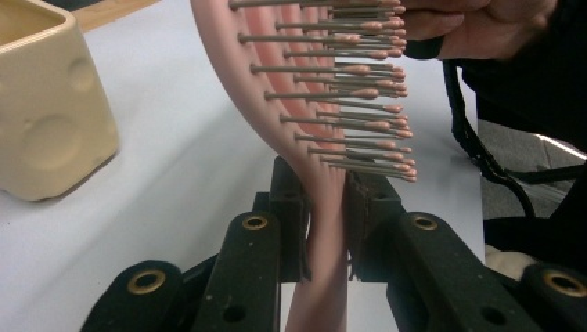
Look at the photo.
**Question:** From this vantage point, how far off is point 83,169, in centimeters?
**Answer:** 22.6

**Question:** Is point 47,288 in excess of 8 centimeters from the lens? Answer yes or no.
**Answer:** yes

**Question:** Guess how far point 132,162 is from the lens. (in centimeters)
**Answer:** 25.4

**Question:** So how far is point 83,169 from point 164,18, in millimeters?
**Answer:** 308

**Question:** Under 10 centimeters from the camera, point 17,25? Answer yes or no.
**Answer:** no

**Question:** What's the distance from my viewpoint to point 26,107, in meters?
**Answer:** 0.170

